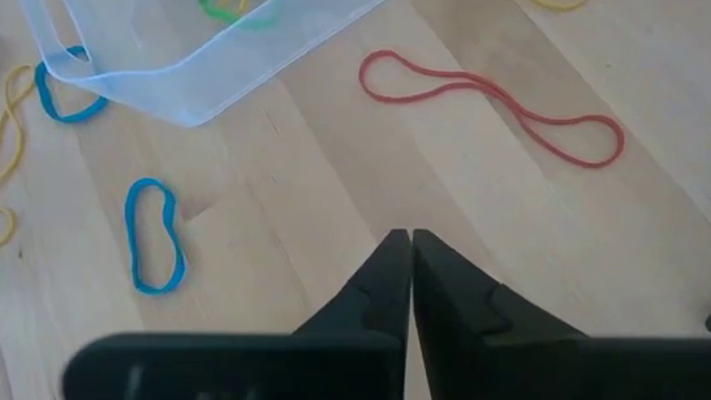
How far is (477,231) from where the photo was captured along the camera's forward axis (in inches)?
8.49

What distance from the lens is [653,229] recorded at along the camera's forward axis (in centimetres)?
19.6

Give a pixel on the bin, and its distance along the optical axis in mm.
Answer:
(246,46), 227 mm

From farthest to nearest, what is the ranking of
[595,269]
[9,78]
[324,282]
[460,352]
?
[9,78] → [324,282] → [595,269] → [460,352]

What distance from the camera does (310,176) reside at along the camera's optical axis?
24.4 cm

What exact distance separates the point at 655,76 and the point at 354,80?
16.2 cm

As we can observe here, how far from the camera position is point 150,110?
0.24 meters

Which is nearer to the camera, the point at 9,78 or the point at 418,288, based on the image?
the point at 418,288

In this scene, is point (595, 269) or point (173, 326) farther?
point (173, 326)

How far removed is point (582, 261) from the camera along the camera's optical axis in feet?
0.66

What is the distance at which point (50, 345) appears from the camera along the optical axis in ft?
0.85

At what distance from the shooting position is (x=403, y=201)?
0.749 feet

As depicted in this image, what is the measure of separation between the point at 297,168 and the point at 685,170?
0.20m

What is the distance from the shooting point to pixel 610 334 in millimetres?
191

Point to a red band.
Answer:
(487, 91)

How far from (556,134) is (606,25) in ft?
0.23

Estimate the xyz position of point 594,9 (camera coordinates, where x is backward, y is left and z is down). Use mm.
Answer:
(-227, -133, -106)

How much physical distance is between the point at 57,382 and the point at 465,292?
0.915ft

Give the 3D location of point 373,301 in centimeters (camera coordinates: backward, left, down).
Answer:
(-6.7, -0.3, 1.6)
